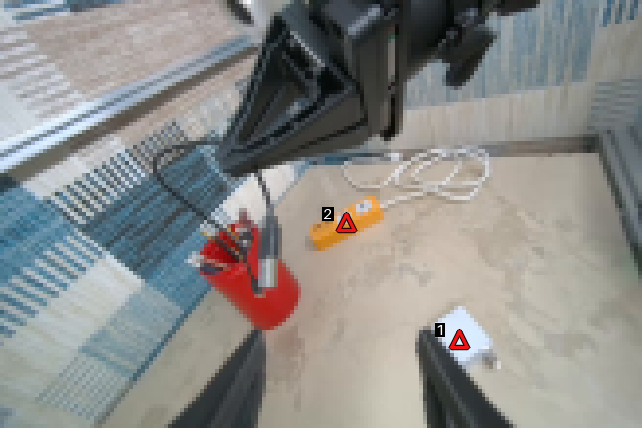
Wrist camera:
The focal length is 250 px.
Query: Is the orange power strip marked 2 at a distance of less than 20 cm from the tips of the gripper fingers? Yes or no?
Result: No
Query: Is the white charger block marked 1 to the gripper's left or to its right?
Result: Right, I think.
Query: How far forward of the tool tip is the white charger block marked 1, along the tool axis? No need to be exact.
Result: Approx. 13 cm.
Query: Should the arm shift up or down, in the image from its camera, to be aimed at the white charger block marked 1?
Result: Shift down, then it points at the white charger block marked 1.
